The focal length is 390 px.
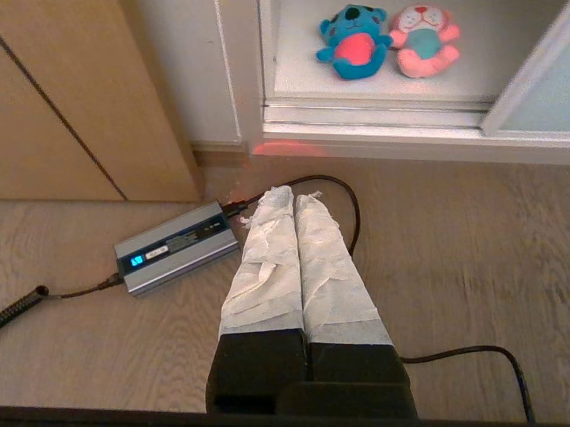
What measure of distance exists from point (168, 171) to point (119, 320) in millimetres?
307

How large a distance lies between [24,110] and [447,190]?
31.29 inches

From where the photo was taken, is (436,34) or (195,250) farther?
(436,34)

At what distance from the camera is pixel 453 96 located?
851 mm

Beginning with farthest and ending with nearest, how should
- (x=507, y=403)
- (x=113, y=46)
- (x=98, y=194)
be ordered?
(x=98, y=194)
(x=507, y=403)
(x=113, y=46)

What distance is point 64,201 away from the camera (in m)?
0.831

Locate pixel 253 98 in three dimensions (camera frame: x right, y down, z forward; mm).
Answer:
(-60, -214, 716)

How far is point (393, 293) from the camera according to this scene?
0.752 m

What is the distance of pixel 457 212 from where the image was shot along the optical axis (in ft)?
2.715

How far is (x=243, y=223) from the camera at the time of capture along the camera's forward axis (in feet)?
2.618

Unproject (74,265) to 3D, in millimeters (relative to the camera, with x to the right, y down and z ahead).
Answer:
(-440, 108, 769)

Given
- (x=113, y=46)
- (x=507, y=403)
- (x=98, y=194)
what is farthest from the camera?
(x=98, y=194)

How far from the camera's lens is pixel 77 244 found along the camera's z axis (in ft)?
2.590

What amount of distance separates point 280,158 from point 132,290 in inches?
16.77

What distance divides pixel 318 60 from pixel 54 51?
1.948ft

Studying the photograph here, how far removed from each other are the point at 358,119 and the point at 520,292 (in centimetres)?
45.6

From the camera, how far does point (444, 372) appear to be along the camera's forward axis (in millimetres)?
694

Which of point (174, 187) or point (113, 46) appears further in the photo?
point (174, 187)

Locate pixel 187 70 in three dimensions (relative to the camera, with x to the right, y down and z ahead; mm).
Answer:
(-164, -239, 632)

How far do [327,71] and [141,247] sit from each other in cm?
55.6

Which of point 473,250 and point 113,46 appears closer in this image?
point 113,46

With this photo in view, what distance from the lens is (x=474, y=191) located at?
849mm

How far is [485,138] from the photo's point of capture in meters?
0.823
